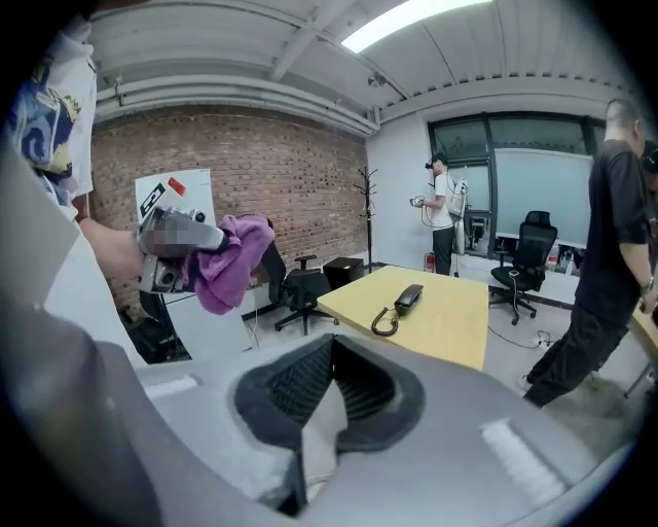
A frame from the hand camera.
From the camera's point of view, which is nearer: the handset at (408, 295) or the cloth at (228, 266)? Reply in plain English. Looks like the cloth.
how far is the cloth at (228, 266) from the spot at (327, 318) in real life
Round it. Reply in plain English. They're about 146 cm apart.
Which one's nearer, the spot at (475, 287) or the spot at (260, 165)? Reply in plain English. The spot at (475, 287) is the nearer one.
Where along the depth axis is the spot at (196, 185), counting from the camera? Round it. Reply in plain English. 69 cm from the camera.
